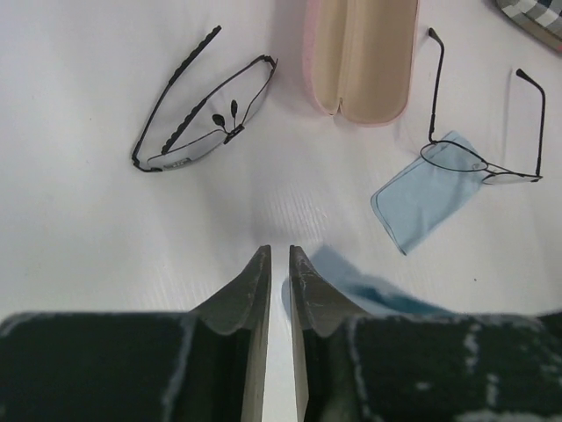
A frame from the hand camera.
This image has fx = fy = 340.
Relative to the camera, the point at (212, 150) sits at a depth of 0.278 meters.
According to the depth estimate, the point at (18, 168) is 0.233 meters from the camera.
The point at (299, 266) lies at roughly 0.118 meters from the camera.
